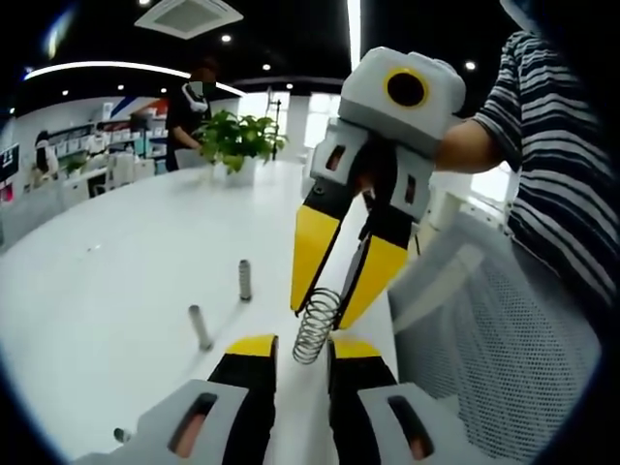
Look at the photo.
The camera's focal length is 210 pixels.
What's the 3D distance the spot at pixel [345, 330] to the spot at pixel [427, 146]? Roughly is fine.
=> approximately 208 millimetres
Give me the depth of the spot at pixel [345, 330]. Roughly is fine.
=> approximately 224 millimetres
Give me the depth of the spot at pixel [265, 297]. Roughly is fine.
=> approximately 260 millimetres
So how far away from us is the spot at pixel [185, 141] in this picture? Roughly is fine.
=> approximately 1143 millimetres
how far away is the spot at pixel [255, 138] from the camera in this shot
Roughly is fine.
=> approximately 714 millimetres
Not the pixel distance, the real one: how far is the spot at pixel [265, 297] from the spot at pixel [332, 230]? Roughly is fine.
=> approximately 196 millimetres
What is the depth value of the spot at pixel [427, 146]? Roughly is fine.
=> approximately 116 millimetres
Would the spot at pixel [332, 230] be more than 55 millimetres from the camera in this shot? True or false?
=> true
